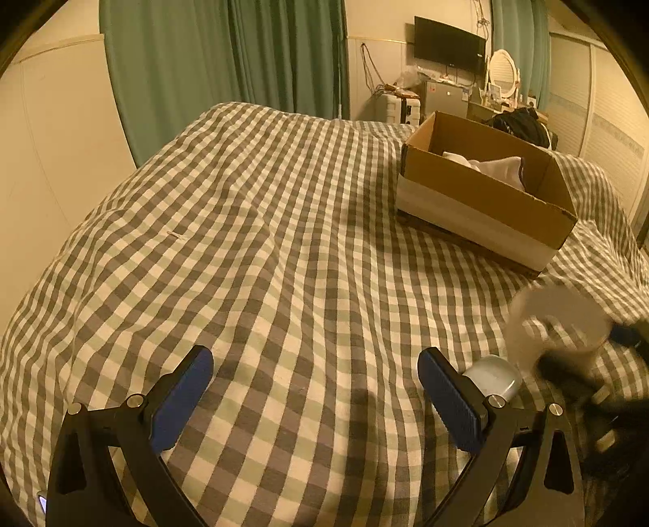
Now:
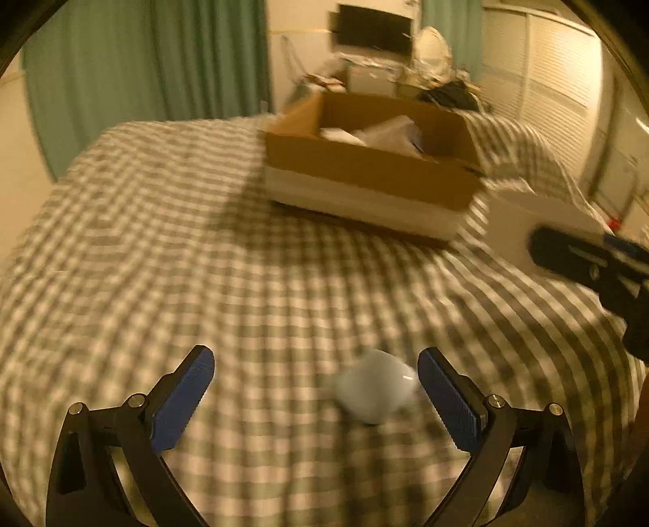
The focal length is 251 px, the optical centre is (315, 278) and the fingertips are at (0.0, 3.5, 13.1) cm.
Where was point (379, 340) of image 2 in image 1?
[491, 347]
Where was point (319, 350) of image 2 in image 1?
[447, 350]
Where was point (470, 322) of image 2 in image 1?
[555, 342]
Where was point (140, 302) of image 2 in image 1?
[290, 282]
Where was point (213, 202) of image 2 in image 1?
[338, 197]
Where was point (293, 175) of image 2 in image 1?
[423, 189]
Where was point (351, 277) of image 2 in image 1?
[467, 290]
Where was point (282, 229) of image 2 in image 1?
[406, 237]
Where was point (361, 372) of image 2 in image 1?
[482, 373]
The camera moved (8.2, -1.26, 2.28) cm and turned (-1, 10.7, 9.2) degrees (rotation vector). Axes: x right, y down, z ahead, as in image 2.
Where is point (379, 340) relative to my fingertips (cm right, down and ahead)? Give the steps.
In image 1: (491, 347)
Lens distortion: too large to triangulate
Depth by eye ≈ 18.5 cm
Right of the camera ≈ 5.0 cm
Down from the camera ≈ 4.8 cm
From the fingertips = (right, down, depth) − fingertips = (5.0, 4.8, 18.5) − (0.0, 3.5, 13.1) = (5.0, 1.3, 5.4) cm
If I closed now, would that point be between the fingertips? no
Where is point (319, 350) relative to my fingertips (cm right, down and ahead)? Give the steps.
In image 1: (447, 350)
Lens distortion: too large to triangulate
Depth by eye ≈ 18.2 cm
Right of the camera ≈ 0.3 cm
Down from the camera ≈ 5.4 cm
From the fingertips = (right, down, depth) − fingertips = (0.3, 5.4, 18.2) − (0.0, 3.5, 13.1) = (0.3, 1.9, 5.1) cm
If I closed now, would that point be between the fingertips? no
